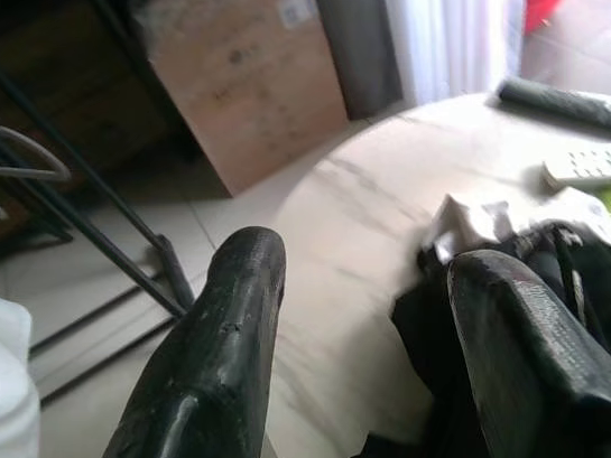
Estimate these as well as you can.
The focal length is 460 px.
**Question:** I'd like the distance from the camera to the surface at (415,160). A rough figure will do.
**Answer:** 20 in.

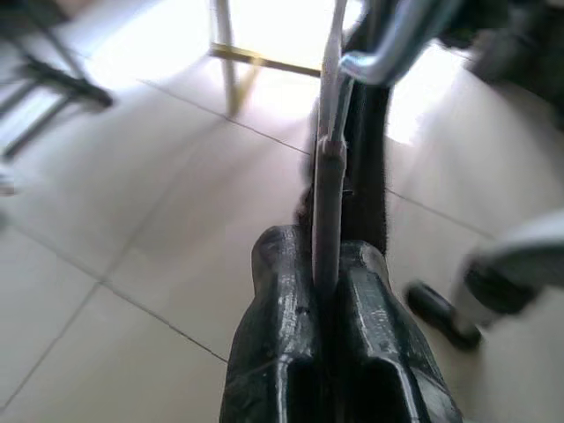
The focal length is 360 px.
**Question:** I'd like the distance from the camera to the surface at (59,269). A rough figure will do.
**Answer:** 34 in.

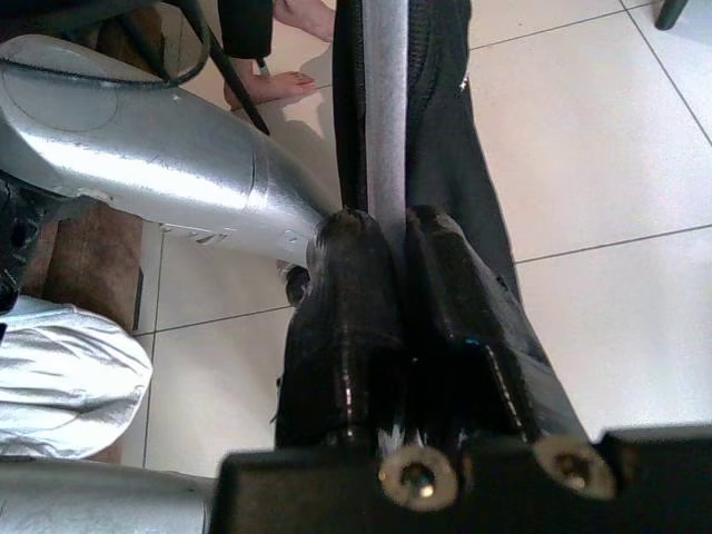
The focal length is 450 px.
**Question:** I'd like the distance from the camera to the surface at (617,217). A rough figure will do.
**Answer:** 29 in.

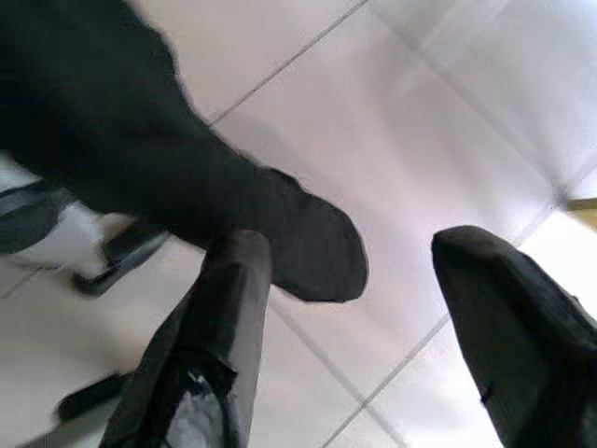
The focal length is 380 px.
**Question:** I'd like the distance from the camera to the surface at (299,415). A rough figure will do.
**Answer:** 24 in.

